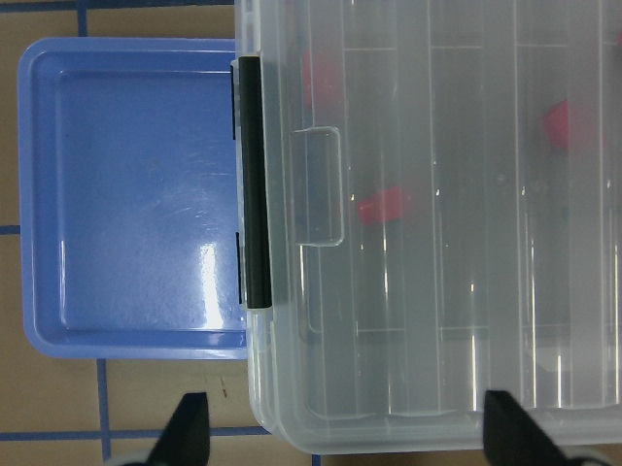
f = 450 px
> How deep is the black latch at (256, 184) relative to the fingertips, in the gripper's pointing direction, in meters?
0.165 m
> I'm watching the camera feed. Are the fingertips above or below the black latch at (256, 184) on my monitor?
below
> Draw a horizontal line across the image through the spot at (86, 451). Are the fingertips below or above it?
above
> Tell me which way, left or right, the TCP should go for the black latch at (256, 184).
left
